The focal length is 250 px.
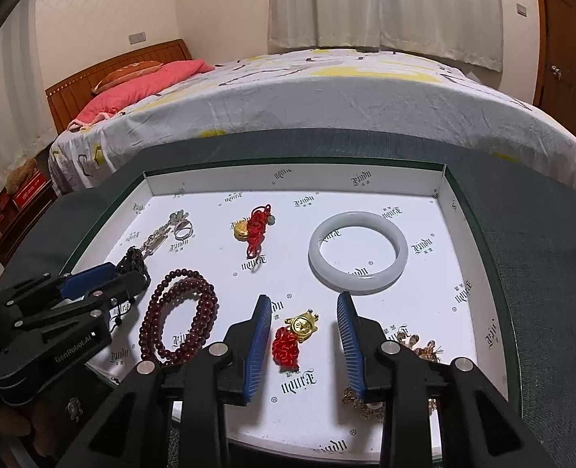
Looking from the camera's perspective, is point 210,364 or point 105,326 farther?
point 105,326

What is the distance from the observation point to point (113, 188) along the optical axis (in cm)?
33.6

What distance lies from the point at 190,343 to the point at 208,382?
0.078 m

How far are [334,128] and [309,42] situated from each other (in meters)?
1.510

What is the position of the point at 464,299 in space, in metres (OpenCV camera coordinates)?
(0.112, 0.042, 0.126)

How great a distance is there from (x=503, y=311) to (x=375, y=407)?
3.23 inches

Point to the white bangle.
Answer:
[358, 252]

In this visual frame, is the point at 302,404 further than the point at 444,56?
No

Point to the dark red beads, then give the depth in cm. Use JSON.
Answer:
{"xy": [180, 317], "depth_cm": 15.0}

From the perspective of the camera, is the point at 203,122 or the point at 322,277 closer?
the point at 322,277

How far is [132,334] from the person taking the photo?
143mm

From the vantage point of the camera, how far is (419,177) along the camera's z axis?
192 mm

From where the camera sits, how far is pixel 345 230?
0.611 ft

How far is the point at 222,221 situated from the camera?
0.217 metres

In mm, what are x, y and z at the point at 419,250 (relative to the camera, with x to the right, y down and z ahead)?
(95, 12, 161)

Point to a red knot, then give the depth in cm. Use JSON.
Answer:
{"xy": [295, 335], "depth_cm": 12.6}

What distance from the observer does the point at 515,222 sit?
168 millimetres

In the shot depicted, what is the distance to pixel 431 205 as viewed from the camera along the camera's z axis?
0.633 feet

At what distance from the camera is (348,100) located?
36.1 cm

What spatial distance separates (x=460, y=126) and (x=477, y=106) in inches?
2.04
